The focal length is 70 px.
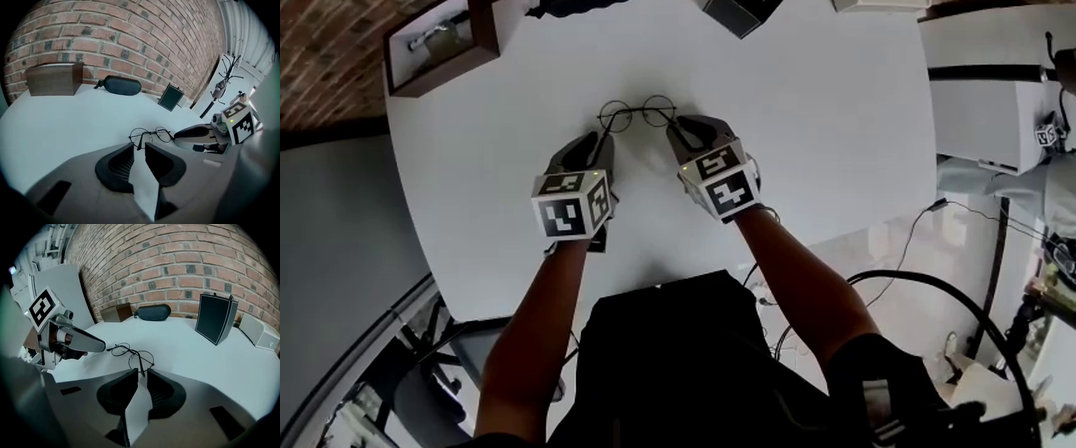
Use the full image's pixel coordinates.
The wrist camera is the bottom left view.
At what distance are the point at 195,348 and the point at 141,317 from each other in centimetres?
26.1

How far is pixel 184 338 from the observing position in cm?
17.2

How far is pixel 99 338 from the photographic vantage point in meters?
0.277

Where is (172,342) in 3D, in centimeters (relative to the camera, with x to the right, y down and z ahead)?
(8.4, 1.8, 17.0)

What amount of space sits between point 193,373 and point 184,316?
29.8cm

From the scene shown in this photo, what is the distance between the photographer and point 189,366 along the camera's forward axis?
0.107 metres

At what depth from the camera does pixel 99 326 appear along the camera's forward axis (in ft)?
1.406

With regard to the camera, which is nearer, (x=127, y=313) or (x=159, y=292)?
(x=159, y=292)

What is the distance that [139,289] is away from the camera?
334mm

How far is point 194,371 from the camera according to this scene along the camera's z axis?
95 millimetres

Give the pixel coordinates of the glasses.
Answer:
(131, 355)

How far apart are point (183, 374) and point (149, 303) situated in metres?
0.369

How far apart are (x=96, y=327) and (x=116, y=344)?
336mm

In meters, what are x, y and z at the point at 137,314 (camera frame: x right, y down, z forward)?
(-0.020, -0.115, 0.334)

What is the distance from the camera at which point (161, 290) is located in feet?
0.938

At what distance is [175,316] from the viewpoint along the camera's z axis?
32.5 cm

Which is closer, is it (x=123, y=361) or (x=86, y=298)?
(x=123, y=361)

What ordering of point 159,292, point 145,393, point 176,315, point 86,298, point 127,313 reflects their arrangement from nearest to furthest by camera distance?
point 145,393
point 159,292
point 176,315
point 127,313
point 86,298
